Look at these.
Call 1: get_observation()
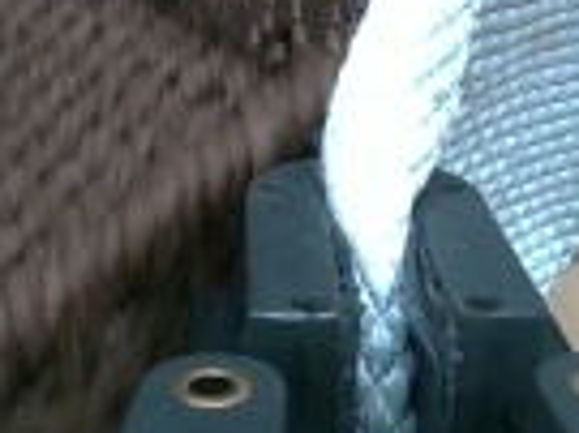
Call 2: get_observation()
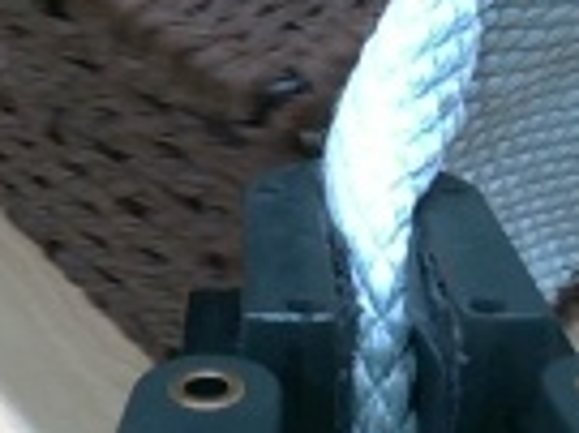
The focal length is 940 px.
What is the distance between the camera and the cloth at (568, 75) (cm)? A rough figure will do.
Approx. 12 centimeters
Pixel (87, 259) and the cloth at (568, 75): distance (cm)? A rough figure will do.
Approx. 14 centimeters
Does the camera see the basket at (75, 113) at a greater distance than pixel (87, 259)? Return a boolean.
False
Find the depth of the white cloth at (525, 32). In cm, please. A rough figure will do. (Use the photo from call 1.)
Approx. 11 centimeters
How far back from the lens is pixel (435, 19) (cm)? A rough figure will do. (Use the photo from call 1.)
Approx. 10 centimeters
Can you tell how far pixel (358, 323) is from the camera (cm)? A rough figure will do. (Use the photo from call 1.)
Approx. 9 centimeters
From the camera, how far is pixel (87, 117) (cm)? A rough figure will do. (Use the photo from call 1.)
Approx. 26 centimeters
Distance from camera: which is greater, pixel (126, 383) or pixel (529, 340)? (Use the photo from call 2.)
Pixel (126, 383)
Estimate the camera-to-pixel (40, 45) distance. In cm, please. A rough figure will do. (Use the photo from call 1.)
Approx. 28 centimeters
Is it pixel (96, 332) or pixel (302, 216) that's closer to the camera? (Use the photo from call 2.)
Pixel (302, 216)
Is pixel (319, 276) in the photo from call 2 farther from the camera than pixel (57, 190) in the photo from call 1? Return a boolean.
False
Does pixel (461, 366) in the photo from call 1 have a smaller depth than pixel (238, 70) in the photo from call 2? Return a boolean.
True
